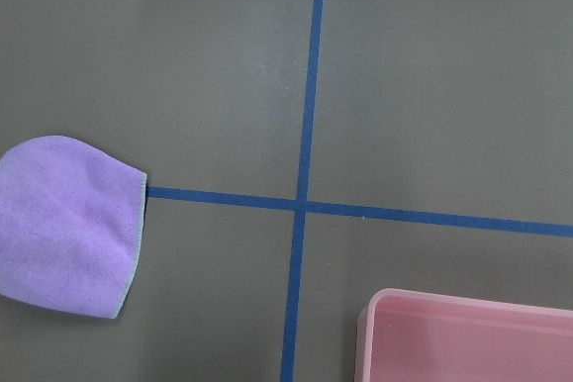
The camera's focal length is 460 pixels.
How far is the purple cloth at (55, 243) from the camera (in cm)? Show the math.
True size ~ 14.5 cm
Opposite edges: (39, 306), (82, 143)
Size in the image = sqrt((82 - 39)**2 + (306 - 143)**2) = 169 px
Distance = focal length * true size / size in the image = 460 * 14.5 / 169 = 39.5 cm
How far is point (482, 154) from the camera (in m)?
0.430
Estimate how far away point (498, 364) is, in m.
0.366
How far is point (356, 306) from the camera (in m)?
0.387
